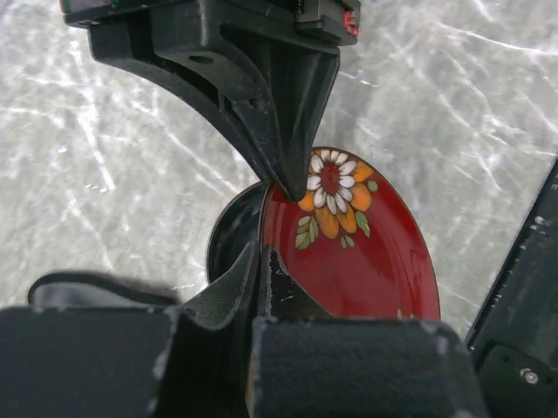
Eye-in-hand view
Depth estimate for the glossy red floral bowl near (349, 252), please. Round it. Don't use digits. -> twenty-one centimetres
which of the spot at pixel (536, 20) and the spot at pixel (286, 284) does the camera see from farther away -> the spot at pixel (536, 20)
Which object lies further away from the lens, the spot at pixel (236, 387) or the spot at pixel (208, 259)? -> the spot at pixel (208, 259)
